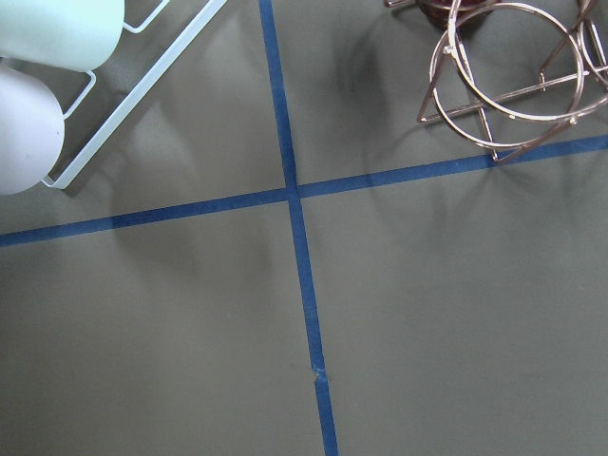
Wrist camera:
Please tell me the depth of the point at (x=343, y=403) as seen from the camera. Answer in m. 0.32
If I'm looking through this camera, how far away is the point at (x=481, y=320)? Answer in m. 0.31
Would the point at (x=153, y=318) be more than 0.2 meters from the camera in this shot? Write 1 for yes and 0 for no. 1
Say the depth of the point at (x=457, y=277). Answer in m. 0.31
